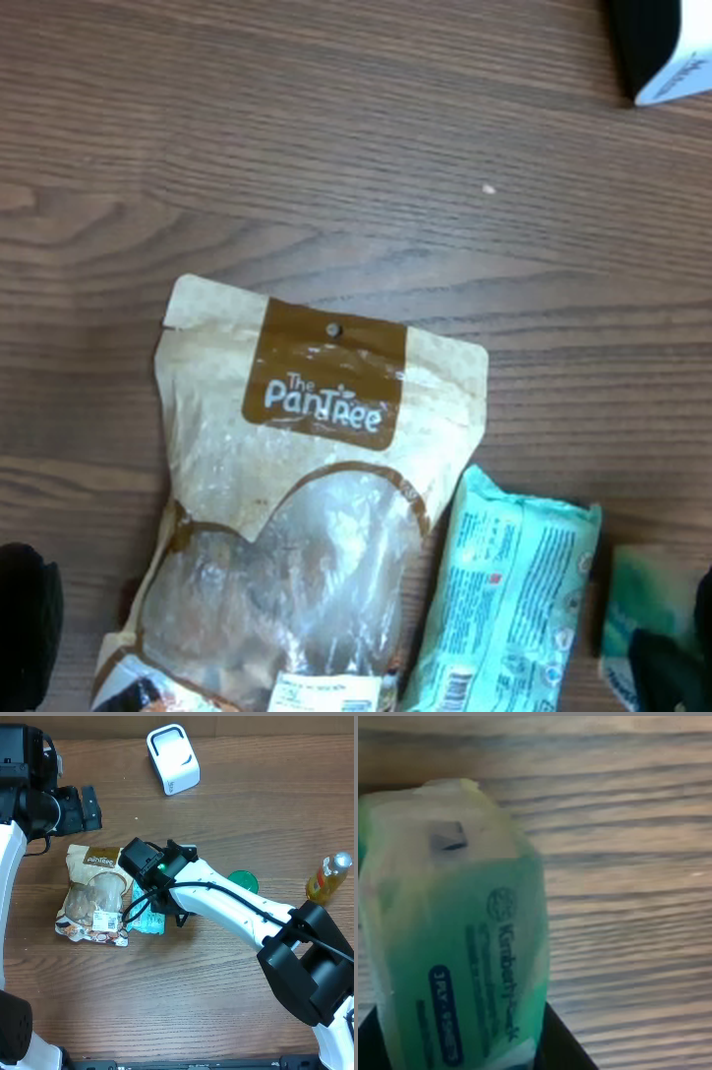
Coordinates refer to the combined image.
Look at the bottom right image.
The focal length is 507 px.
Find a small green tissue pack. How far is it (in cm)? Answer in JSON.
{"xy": [454, 933], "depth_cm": 6.9}
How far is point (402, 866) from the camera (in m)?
0.071
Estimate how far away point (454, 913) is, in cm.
7.0
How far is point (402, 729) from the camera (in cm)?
12.1
